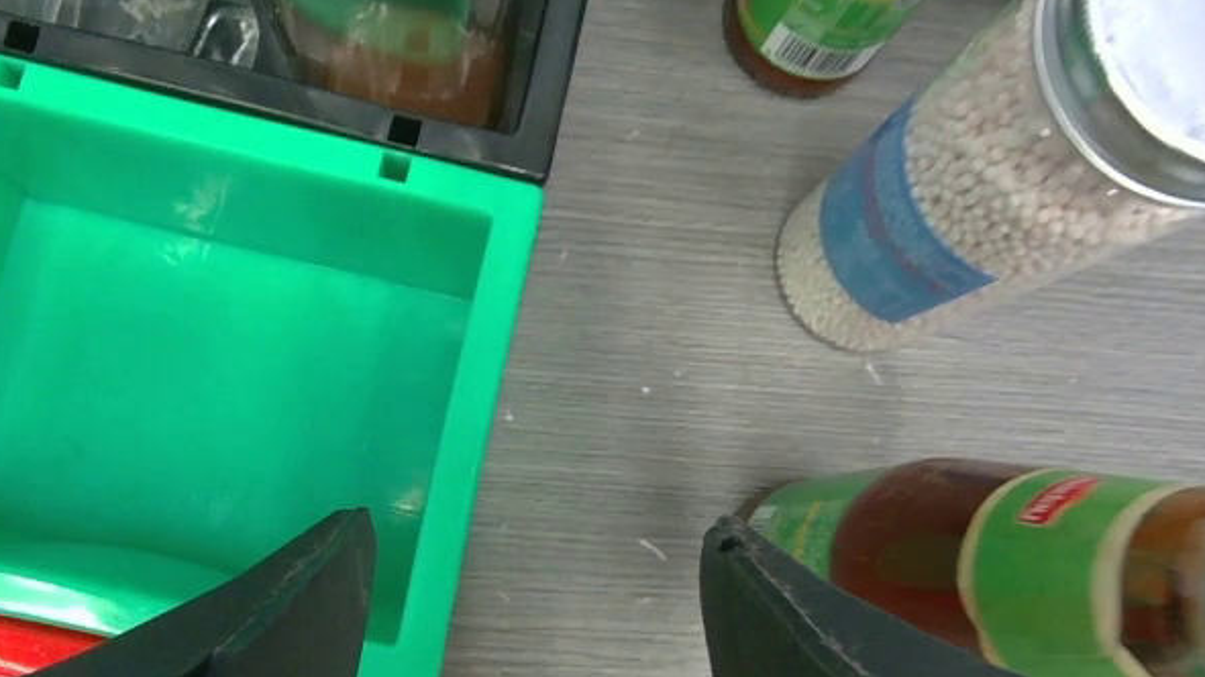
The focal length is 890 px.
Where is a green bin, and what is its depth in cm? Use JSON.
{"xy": [166, 341], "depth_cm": 26.9}
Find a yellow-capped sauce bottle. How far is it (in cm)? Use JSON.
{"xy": [1132, 586], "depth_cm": 12.0}
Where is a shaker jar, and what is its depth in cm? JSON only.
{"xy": [1173, 72], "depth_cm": 14.7}
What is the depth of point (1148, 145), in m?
0.150
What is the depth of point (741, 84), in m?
0.300
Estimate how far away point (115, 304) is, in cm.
26.9
